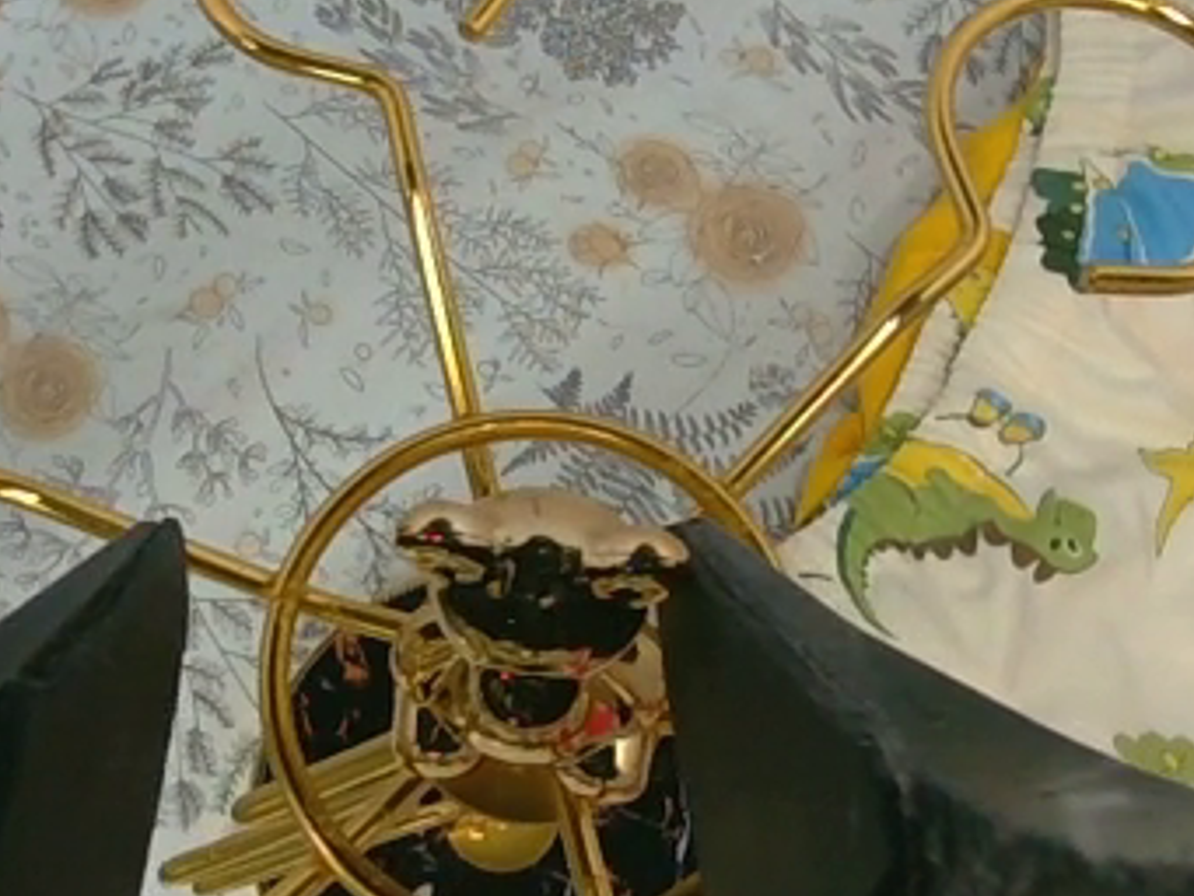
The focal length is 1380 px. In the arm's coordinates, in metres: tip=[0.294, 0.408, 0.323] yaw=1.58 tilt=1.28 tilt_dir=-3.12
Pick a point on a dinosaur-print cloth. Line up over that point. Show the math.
Dinosaur-print cloth: at (1174, 523)
Spot straight below the gripper: (422, 543)
Offset right in the image: about 0.225 m
Offset up in the image: about 0.084 m
Image right, in the arm's axes = (cos(yaw), sin(yaw)) = (cos(1.58), sin(1.58)) = (-0.009, 1.000)
Image up, in the arm's axes = (-sin(yaw), cos(yaw)) = (-1.000, -0.009)
Move = offset right * image right + offset up * image up = 0.225 * (-0.009, 1.000) + 0.084 * (-1.000, -0.009) = (-0.086, 0.224) m
Goal = tip + move = (0.294, 0.408) + (-0.086, 0.224) = (0.208, 0.632) m
Distance to move = sqrt((-0.086)^2 + 0.224^2) = 0.240 m
Lined up before moving (within 0.02 m)? 0.240 >= 0.02, so no
